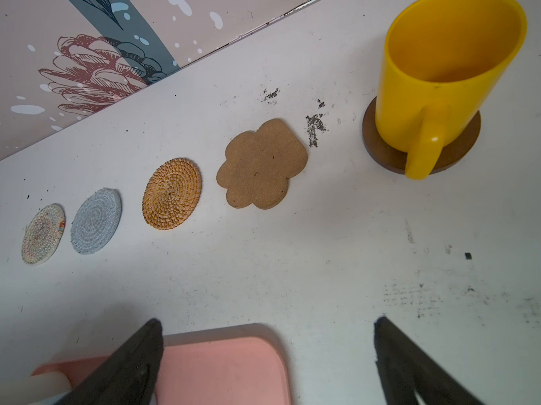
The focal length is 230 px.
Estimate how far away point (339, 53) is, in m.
0.323
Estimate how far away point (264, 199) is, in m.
0.287
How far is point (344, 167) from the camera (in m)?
0.270
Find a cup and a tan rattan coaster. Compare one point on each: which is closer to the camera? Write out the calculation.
Cup: at (452, 45), depth ≈ 19.4 cm
Tan rattan coaster: at (173, 190), depth ≈ 34.5 cm
Comparison: 19.4 < 34.5
Closer to the camera: cup
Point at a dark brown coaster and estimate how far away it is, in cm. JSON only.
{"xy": [392, 159], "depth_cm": 24.3}
